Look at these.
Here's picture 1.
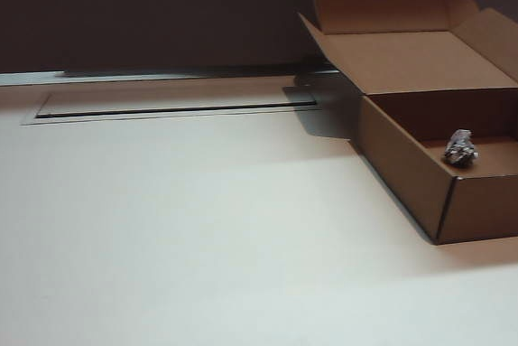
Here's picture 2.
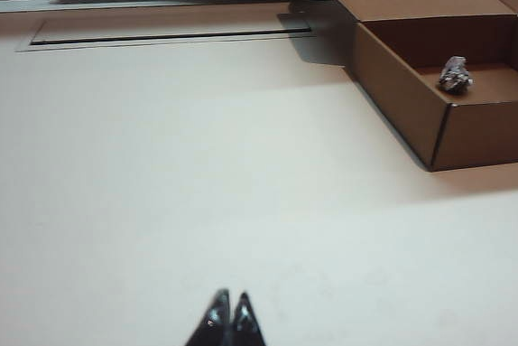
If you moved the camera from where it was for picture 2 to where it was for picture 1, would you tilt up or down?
Up.
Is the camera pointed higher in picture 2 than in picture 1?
No.
